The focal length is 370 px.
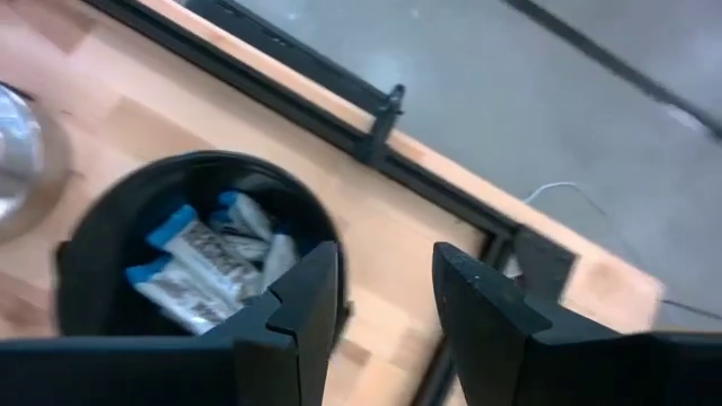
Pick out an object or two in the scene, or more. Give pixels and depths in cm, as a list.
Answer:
- black cup [168, 170]: 21.2 cm

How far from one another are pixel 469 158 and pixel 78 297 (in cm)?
123.3

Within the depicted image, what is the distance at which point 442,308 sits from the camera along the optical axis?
95 mm

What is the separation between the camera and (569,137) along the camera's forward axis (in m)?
1.361

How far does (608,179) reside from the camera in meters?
1.365

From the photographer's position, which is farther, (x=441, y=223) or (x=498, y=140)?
(x=498, y=140)

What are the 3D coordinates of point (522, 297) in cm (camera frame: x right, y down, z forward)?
(3.2, 1.9, 7.1)

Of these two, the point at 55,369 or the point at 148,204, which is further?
the point at 148,204

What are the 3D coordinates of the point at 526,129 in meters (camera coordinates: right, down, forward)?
(0.610, -0.260, 1.336)

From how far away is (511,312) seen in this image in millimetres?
65

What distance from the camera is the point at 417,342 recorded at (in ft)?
1.052

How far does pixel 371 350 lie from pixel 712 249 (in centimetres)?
172.0

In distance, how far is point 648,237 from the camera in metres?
1.360

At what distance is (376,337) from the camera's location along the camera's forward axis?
0.316m

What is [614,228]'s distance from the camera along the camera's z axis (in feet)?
4.409

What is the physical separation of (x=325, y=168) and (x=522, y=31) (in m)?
1.391

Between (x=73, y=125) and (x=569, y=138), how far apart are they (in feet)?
4.852

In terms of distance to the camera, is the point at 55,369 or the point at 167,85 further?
the point at 167,85
